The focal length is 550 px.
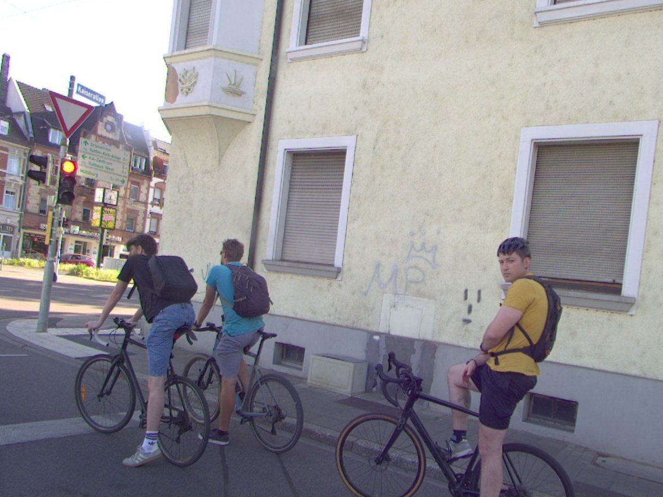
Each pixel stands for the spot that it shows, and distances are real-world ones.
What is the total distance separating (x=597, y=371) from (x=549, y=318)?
3175mm

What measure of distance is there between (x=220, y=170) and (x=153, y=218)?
63.1m

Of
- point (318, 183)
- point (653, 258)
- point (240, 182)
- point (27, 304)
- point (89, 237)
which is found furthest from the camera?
point (89, 237)

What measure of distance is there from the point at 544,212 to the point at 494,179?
743mm

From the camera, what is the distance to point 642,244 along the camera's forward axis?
5832 millimetres

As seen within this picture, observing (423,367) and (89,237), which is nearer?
(423,367)

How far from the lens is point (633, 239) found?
19.3 ft

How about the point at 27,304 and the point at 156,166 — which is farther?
the point at 156,166

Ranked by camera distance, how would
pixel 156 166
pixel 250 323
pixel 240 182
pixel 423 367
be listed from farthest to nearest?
1. pixel 156 166
2. pixel 240 182
3. pixel 423 367
4. pixel 250 323

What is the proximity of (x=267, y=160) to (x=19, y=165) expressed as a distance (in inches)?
2240

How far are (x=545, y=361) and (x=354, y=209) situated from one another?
5.06 metres

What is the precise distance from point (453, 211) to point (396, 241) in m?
0.93

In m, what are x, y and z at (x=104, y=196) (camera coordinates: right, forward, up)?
(-13.64, 34.58, 2.94)

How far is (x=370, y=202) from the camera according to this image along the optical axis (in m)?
8.00

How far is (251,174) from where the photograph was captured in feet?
31.1

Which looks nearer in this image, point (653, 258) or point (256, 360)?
point (256, 360)

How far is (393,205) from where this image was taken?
7.76 meters

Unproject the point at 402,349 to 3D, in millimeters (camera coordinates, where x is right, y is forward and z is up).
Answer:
(980, 7328, -1320)

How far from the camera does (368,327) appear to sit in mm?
7766

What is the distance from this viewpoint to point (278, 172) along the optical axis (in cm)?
910

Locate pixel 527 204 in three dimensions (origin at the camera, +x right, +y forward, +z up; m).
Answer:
(2.43, 6.65, 0.52)

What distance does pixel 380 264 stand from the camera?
7748 millimetres

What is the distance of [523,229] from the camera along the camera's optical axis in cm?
665
